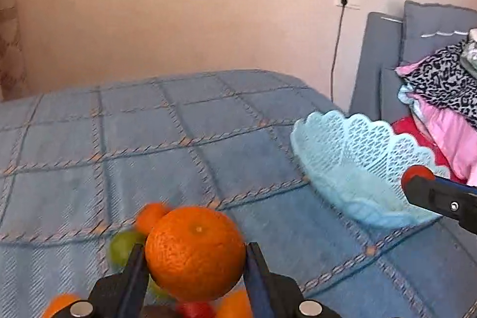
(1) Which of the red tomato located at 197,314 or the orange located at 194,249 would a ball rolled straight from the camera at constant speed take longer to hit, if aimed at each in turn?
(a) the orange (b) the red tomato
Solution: b
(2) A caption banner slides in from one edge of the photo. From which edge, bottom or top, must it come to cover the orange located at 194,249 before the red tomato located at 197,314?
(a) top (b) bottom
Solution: a
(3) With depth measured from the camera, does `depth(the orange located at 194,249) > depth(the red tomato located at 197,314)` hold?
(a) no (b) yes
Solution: a
